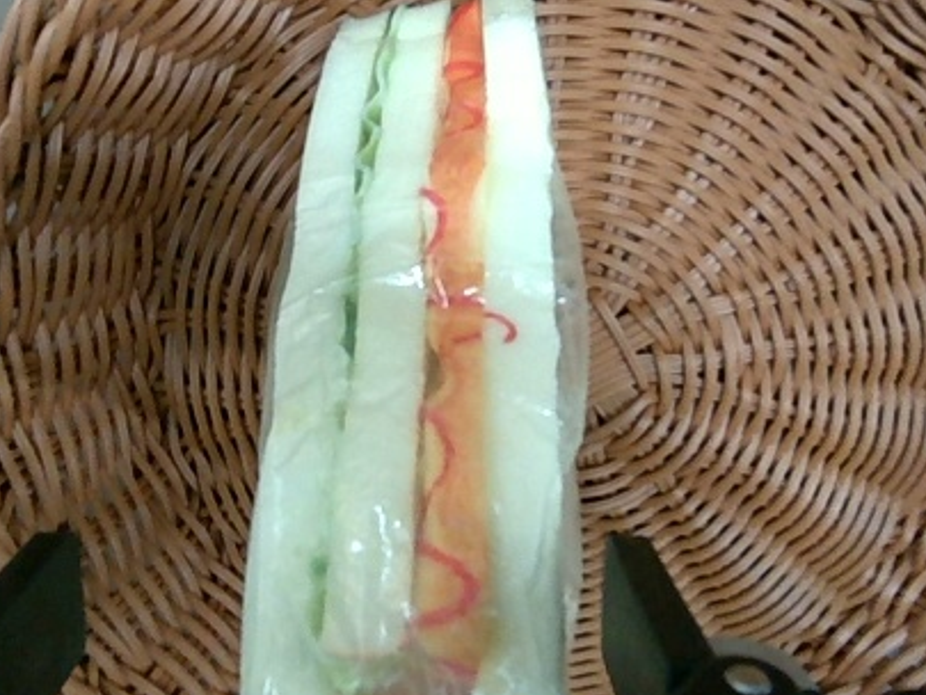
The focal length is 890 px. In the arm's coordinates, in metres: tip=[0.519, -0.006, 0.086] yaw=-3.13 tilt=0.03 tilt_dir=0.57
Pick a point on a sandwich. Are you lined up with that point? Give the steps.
Sandwich: pixel (424, 371)
Where the gripper would land: (349, 549)
Gap right in the image ≈ 0.013 m
Gap up in the image ≈ 0.037 m
Image right, in the arm's axes = (cos(yaw), sin(yaw)) = (cos(-3.13), sin(-3.13)) = (-1.000, -0.012)
Image up, in the arm's axes = (-sin(yaw), cos(yaw)) = (0.012, -1.000)
Move = gap right × image right + gap up × image up = 0.013 × (-1.000, -0.012) + 0.037 × (0.012, -1.000) = (-0.013, -0.037) m
Goal = tip + move = (0.519, -0.006) + (-0.013, -0.037) = (0.506, -0.043) m
Distance to move = √((-0.013)² + (-0.037)²) = 0.039 m
Lined up (within 0.02 m)? 0.039 ≥ 0.02, so no
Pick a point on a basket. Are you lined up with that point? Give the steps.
Basket: pixel (824, 163)
Where the gripper would land: (349, 549)
Gap right in the image ≈ 0.112 m
Gap up in the image ≈ 0.066 m
Image right, in the arm's axes = (cos(yaw), sin(yaw)) = (cos(-3.13), sin(-3.13)) = (-1.000, -0.012)
Image up, in the arm's axes = (-sin(yaw), cos(yaw)) = (0.012, -1.000)
Move = gap right × image right + gap up × image up = 0.112 × (-1.000, -0.012) + 0.066 × (0.012, -1.000) = (-0.111, -0.067) m
Goal = tip + move = (0.519, -0.006) + (-0.111, -0.067) = (0.408, -0.073) m
Distance to move = √((-0.111)² + (-0.067)²) = 0.130 m
Lined up (within 0.02 m)? 0.130 ≥ 0.02, so no
